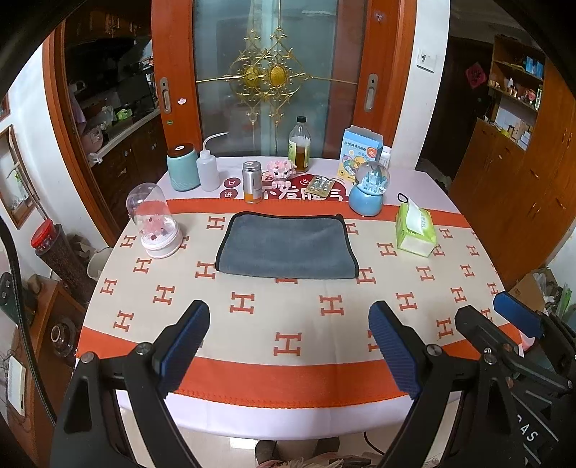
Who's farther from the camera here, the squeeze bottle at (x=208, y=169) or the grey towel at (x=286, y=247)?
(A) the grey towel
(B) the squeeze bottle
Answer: (B)
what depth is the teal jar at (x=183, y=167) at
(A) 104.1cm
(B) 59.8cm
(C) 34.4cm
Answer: (B)
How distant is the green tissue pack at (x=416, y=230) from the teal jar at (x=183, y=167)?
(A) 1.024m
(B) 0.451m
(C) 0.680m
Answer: (C)
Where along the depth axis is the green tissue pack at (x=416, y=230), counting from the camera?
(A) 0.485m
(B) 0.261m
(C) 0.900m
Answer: (A)
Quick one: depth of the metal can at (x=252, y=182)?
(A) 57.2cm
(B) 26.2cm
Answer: (A)
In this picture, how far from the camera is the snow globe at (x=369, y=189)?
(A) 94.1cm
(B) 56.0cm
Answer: (B)
